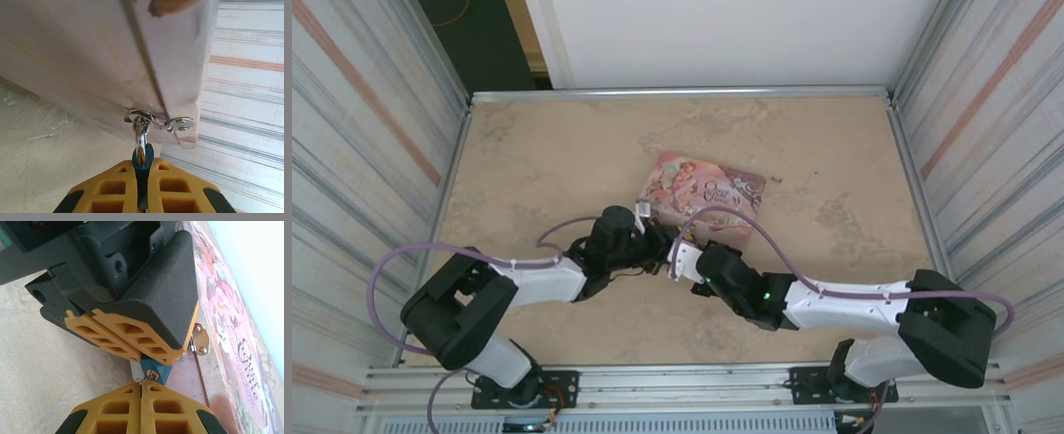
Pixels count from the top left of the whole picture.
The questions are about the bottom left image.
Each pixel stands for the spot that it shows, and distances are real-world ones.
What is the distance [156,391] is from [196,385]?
5.7 centimetres

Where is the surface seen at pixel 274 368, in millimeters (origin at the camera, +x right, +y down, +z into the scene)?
(375, 120, 487)

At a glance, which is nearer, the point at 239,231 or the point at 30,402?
the point at 30,402

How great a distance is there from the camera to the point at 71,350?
0.571 feet

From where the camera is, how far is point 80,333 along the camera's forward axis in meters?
0.081

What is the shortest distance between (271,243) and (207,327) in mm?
547

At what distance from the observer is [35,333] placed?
159 millimetres

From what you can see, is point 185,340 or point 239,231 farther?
point 239,231

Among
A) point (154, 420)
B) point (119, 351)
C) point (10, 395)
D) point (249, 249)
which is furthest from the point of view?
point (249, 249)

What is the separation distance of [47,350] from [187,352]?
125 millimetres

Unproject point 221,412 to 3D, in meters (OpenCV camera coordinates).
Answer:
(0.055, 0.059, 0.119)

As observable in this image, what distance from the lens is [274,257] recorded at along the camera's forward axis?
49.9 centimetres

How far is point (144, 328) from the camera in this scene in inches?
2.45

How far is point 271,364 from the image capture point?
0.483 meters

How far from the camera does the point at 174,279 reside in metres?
0.065

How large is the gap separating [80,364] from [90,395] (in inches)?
1.28

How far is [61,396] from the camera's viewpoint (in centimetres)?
15.7
